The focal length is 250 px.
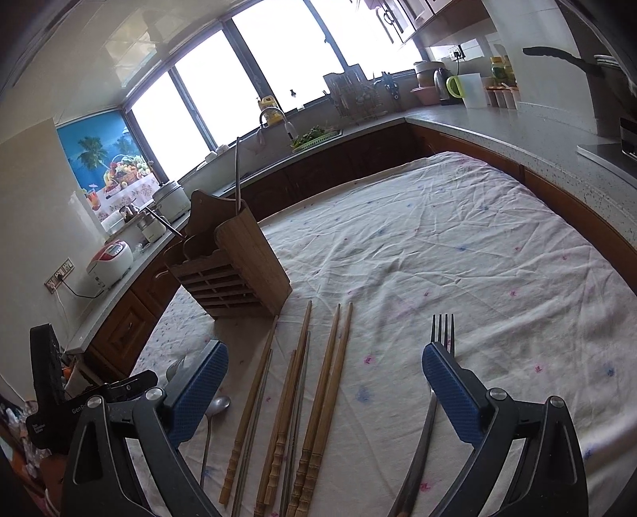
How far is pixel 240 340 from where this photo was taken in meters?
0.30

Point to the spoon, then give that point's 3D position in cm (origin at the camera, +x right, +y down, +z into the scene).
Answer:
(215, 410), at (-12.1, 15.3, 22.3)

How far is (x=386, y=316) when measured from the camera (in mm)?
239

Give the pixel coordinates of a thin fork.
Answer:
[434,398]

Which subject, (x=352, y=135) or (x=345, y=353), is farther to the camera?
(x=352, y=135)

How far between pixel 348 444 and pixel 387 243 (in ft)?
0.84

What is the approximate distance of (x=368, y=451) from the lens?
14.4cm

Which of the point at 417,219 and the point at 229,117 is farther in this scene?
the point at 229,117

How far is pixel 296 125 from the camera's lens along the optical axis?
1.52 meters

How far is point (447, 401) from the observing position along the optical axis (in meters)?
0.08

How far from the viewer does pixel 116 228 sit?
130.2 cm

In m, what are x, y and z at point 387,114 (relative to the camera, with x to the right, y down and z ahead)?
(0.400, -0.985, 1.260)

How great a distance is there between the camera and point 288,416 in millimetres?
193

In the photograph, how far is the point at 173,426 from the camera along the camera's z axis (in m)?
0.06

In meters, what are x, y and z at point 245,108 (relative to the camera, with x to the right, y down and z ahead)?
(-0.656, -1.377, 1.645)

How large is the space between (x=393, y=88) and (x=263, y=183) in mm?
1028

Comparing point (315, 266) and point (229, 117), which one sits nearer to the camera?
point (315, 266)

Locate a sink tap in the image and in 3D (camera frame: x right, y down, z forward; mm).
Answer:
(289,128), at (-233, -987, 1456)

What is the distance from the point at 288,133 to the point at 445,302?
1644 millimetres

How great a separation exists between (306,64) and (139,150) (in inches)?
70.24
